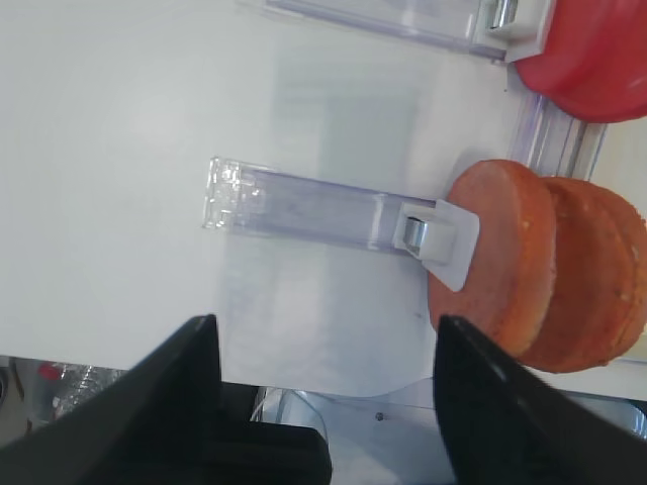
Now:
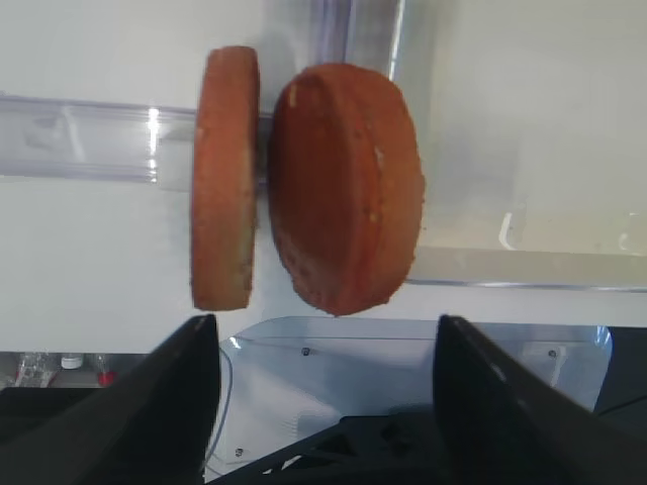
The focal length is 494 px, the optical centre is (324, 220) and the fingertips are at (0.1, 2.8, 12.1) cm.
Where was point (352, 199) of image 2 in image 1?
[599, 283]
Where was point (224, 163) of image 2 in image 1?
[542, 247]
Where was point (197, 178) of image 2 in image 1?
[520, 257]
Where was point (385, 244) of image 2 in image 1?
[633, 317]
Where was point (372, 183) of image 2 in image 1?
[626, 271]
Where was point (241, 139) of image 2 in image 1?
[551, 231]
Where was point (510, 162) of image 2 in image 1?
out of view
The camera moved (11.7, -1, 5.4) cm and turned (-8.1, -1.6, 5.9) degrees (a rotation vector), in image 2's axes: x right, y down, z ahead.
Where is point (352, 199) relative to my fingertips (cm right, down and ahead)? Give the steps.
Same point in image 1: (599, 283)
Lens distortion: small
Without the rotation = (599, 283) rotated by (8.1, 1.6, -5.9) degrees = (618, 184)
Parallax in x = 618 - 352 = 266 px
Pixels from centre = 618 - 324 = 294 px
Depth = (focal length · move right - pixels from centre · move ahead) / parallax = (494 · 11.7 - 294 · 5.4) / 266 = (5779.8 - 1587.6) / 266 = 4192.2 / 266 = 15.8 cm
Right of the camera = (x - centre x) · depth / focal length = (352 - 324) · 15.8 / 494 = 0.9 cm
Down from the camera = (y - centre y) · depth / focal length = (199 - 220) · 15.8 / 494 = -0.7 cm
From the fingertips = (right, down, depth) - fingertips = (0.9, -0.7, 15.8) - (0.1, 2.8, 12.1) = (0.8, -3.5, 3.7) cm
Between the fingers? no
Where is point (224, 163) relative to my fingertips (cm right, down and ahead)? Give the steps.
Same point in image 1: (542, 247)
Lens distortion: small
Without the rotation = (542, 247) rotated by (8.1, 1.6, -5.9) degrees = (558, 153)
Parallax in x = 558 - 224 = 334 px
Pixels from centre = 558 - 324 = 234 px
Depth = (focal length · move right - pixels from centre · move ahead) / parallax = (494 · 11.7 - 234 · 5.4) / 334 = (5779.8 - 1263.6) / 334 = 4516.2 / 334 = 13.5 cm
Right of the camera = (x - centre x) · depth / focal length = (224 - 324) · 13.5 / 494 = -2.7 cm
Down from the camera = (y - centre y) · depth / focal length = (163 - 220) · 13.5 / 494 = -1.6 cm
From the fingertips = (right, down, depth) - fingertips = (-2.7, -1.6, 13.5) - (0.1, 2.8, 12.1) = (-2.8, -4.4, 1.4) cm
Between the fingers? no
